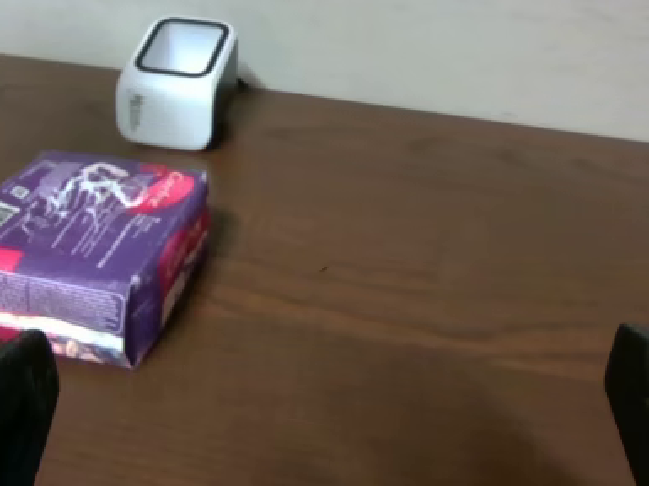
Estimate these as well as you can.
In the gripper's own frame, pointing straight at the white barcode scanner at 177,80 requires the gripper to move down.
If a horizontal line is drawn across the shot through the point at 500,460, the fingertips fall above it.
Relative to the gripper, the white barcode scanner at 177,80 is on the left.
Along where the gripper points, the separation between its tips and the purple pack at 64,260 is 15.4cm.
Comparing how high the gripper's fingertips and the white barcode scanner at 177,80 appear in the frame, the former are lower.
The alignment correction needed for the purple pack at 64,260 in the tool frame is 12.8cm to the left and 7.6cm down.
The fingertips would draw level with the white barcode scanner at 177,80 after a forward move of 38.0cm.
